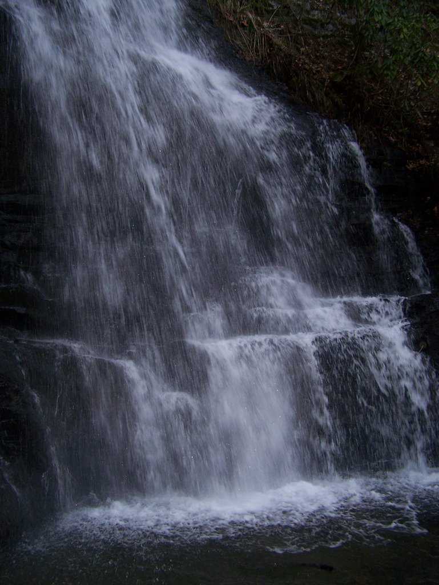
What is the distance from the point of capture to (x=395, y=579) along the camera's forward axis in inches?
153

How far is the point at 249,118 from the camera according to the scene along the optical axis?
876cm

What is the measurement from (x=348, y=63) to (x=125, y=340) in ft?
23.5

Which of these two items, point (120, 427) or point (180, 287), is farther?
point (180, 287)

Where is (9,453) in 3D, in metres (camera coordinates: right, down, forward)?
(-1.89, 1.46, 4.83)

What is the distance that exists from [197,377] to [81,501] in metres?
1.75

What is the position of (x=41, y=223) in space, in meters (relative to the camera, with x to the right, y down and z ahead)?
(-2.13, -0.83, 6.39)

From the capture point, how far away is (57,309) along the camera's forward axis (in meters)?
6.06

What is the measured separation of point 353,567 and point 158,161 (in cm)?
569

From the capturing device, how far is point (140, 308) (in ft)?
21.4

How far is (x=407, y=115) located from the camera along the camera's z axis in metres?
9.77

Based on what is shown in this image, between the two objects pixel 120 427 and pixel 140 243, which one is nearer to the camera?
pixel 120 427

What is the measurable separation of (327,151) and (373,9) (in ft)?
8.40

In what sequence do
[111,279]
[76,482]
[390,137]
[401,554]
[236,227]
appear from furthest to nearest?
[390,137]
[236,227]
[111,279]
[76,482]
[401,554]

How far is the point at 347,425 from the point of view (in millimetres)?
6184

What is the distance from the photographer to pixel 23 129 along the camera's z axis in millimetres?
6680

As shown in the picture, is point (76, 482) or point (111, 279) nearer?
point (76, 482)

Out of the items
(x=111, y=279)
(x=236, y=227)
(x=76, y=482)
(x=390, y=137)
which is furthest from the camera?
(x=390, y=137)

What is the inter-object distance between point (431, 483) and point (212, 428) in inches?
94.5

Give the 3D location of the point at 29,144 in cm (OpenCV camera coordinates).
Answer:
(-236, -183, 665)

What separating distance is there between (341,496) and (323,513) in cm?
46

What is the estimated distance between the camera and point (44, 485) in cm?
491

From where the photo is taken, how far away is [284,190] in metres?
8.46
